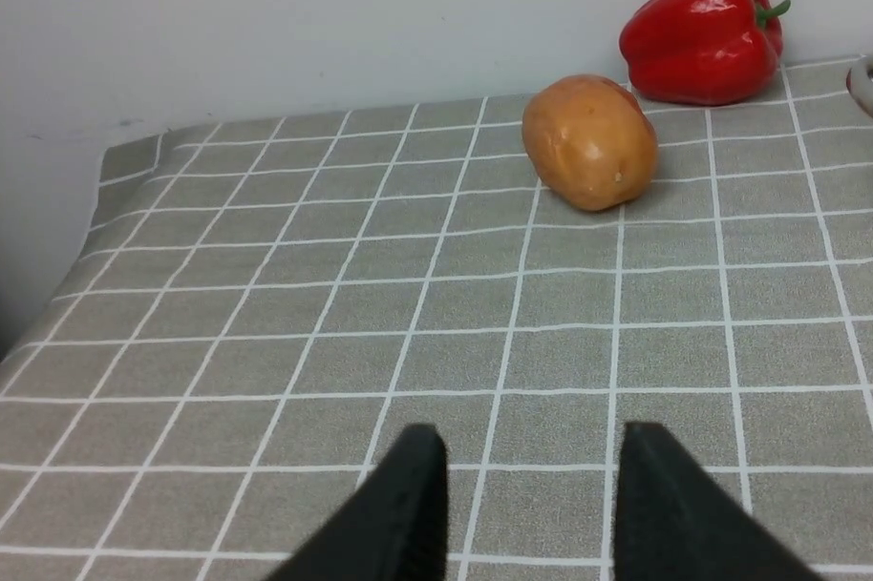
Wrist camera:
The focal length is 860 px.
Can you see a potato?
Yes.
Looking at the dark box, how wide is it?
Not found.
